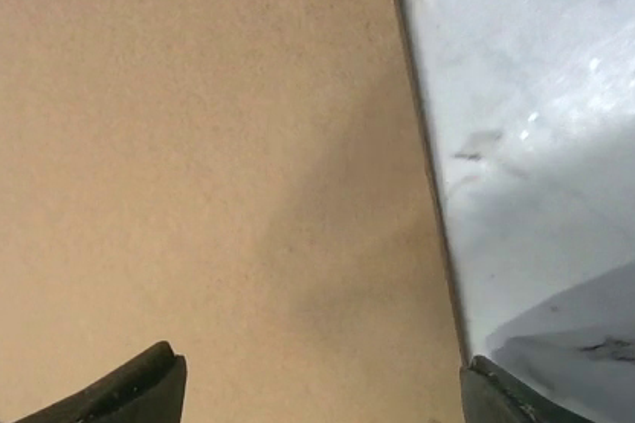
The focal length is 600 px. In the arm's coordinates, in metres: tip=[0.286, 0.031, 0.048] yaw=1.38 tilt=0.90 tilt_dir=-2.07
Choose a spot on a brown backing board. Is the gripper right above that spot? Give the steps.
Brown backing board: pixel (133, 133)
Where the gripper would land: (396, 324)
Offset right in the image ≈ -0.095 m
Offset up in the image ≈ 0.033 m
Image right, in the arm's axes = (cos(yaw), sin(yaw)) = (cos(1.38), sin(1.38)) = (0.190, 0.982)
Image up, in the arm's axes = (-sin(yaw), cos(yaw)) = (-0.982, 0.190)
Move = offset right × image right + offset up × image up = -0.095 × (0.190, 0.982) + 0.033 × (-0.982, 0.190) = (-0.050, -0.087) m
Target = tip + move = (0.286, 0.031) + (-0.050, -0.087) = (0.236, -0.056) m
Distance to move = √((-0.050)² + (-0.087)²) = 0.100 m
Lined up (within 0.02 m)? 0.100 ≥ 0.02, so no
